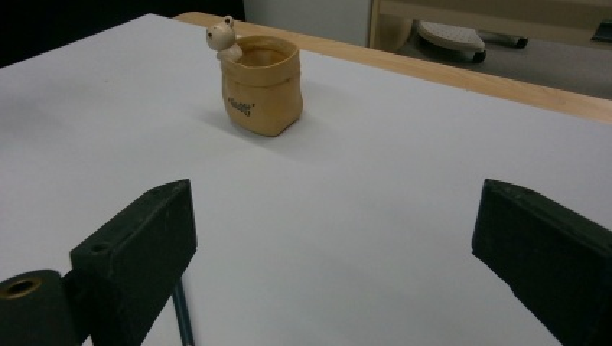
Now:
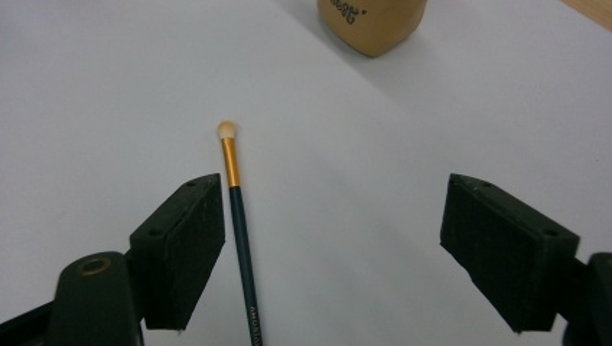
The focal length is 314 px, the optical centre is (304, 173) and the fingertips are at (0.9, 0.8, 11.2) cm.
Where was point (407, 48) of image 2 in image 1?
[301, 124]
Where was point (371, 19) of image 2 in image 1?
[260, 108]
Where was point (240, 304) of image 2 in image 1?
[177, 339]
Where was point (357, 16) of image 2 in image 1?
[250, 109]
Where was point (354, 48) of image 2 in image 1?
[259, 133]
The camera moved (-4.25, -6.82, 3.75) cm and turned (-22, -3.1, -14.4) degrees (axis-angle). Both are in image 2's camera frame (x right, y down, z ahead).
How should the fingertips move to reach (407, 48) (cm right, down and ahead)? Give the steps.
Same point in image 1: (301, 124)
Lens distortion: small
With the camera's turn undone = (301, 124) rotated by (22, 3.1, 14.4) degrees = (350, -10)
Parallax in y = -10 − 48 = -58 px
Pixels from centre = -10 − 173 = -183 px
Depth = (focal length × move down − pixels from centre × move ahead) ÷ parallax = (314 × (-6.82) − (-183) × 3.75) ÷ (-58) = (-2141.48 − (-686.25)) ÷ (-58) = -1455.23 ÷ (-58) = 25.1 cm
Right of the camera ≈ 8.3 cm
Down from the camera ≈ -10.1 cm
Offset = (right, down, depth) − fingertips = (8.3, -10.1, 25.1) − (0.9, 0.8, 11.2) = (7.4, -10.9, 13.9) cm
Between the fingers? no
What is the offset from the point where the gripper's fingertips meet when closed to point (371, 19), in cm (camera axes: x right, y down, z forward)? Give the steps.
Same point in image 1: (260, 108)
Lens distortion: small
With the camera's turn undone = (260, 108) rotated by (22, 3.1, 14.4) degrees = (308, -43)
Parallax in x = 308 − 371 = -63 px
Pixels from centre = 308 − 304 = 4 px
Depth = (focal length × move right − pixels from centre × move ahead) ÷ parallax = (314 × (-4.25) − 4 × 3.75) ÷ (-63) = (-1334.5 − 15) ÷ (-63) = -1349.5 ÷ (-63) = 21.4 cm
Right of the camera ≈ 4.6 cm
Down from the camera ≈ -10.6 cm
Offset = (right, down, depth) − fingertips = (4.6, -10.6, 21.4) − (0.9, 0.8, 11.2) = (3.7, -11.4, 10.2) cm
Between the fingers? no
